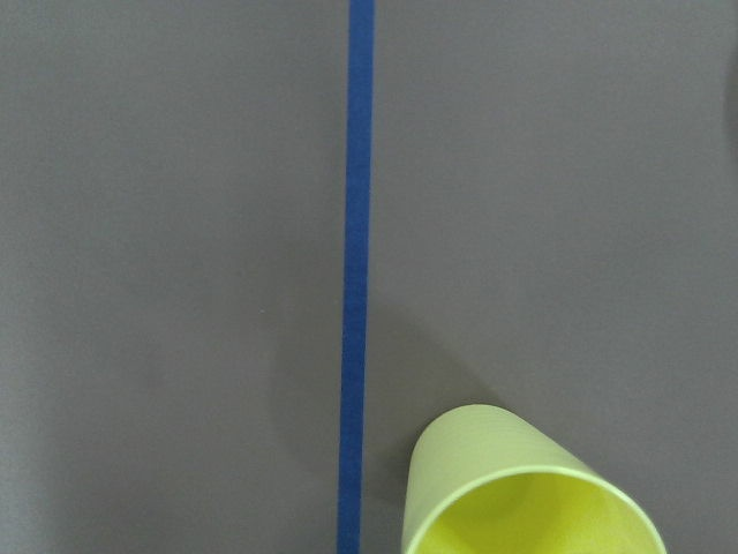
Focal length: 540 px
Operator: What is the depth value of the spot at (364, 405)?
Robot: 22.9 centimeters
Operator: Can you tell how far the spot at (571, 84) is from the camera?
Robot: 21.6 centimeters
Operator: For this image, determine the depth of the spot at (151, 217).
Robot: 22.2 centimeters
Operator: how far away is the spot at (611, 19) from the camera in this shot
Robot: 21.4 centimeters
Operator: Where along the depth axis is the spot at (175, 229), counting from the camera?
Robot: 22.2 centimeters
